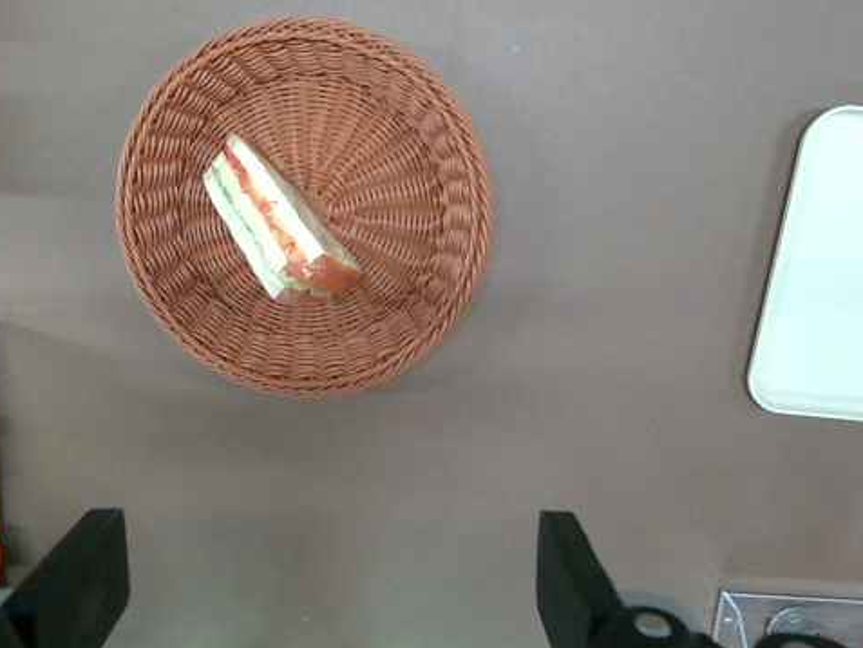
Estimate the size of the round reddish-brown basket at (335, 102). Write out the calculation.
Real size ≈ 29.1 cm
Edges: (170, 71), (439, 340)
Apparent size = √((439 - 170)² + (340 - 71)²) = 380 px
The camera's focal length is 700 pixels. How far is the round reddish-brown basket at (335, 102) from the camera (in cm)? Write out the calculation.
Depth = focal length × real size / apparent size = 700 × 29.1 / 380 = 53.6 cm
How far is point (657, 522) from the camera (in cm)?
65.7
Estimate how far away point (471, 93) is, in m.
0.572
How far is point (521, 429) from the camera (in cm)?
63.8
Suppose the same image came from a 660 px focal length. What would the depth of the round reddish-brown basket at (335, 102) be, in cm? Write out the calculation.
Depth = focal length × real size / apparent size = 660 × 29.1 / 380 = 50.5 cm
